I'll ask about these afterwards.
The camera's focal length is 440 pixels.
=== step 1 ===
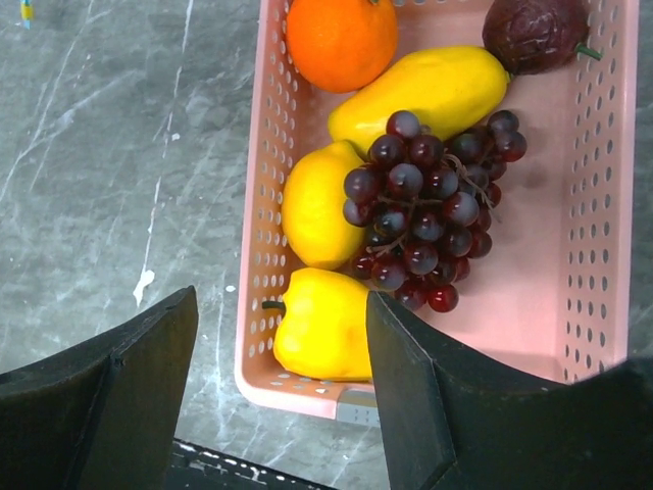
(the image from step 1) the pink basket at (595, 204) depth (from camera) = 26 centimeters
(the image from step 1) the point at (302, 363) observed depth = 28 centimeters
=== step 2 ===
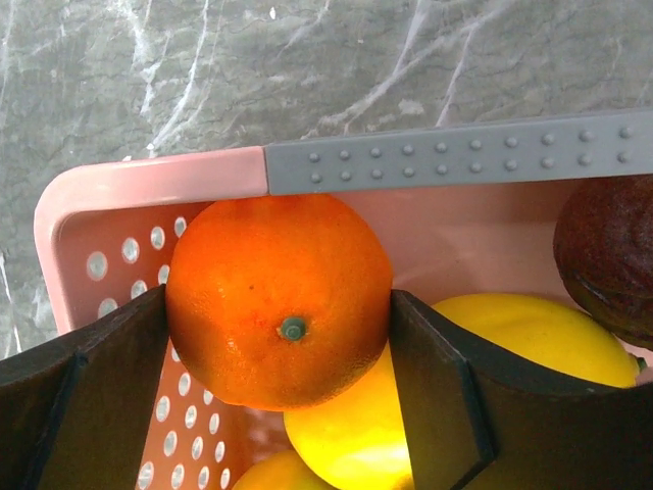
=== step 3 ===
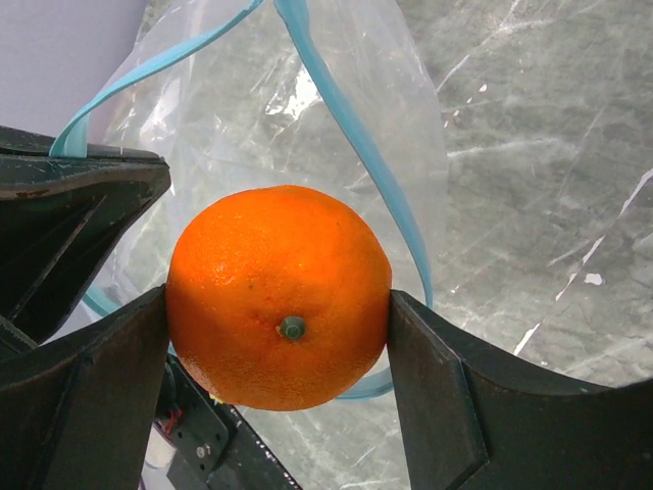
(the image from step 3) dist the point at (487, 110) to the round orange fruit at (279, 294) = 22 centimeters
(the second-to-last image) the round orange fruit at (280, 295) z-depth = 11 centimeters
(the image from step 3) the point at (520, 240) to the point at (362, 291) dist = 17 centimeters
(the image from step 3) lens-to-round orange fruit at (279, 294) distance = 12 centimeters
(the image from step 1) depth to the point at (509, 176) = 32 centimeters
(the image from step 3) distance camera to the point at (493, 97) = 27 centimeters
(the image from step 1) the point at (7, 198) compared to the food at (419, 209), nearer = The food at (419, 209)
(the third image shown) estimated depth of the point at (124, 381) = 10 centimeters
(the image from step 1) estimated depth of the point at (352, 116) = 30 centimeters
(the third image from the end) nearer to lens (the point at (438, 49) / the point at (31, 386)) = The point at (31, 386)
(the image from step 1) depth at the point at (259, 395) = 27 centimeters
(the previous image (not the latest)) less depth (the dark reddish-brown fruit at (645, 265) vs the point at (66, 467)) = The point at (66, 467)
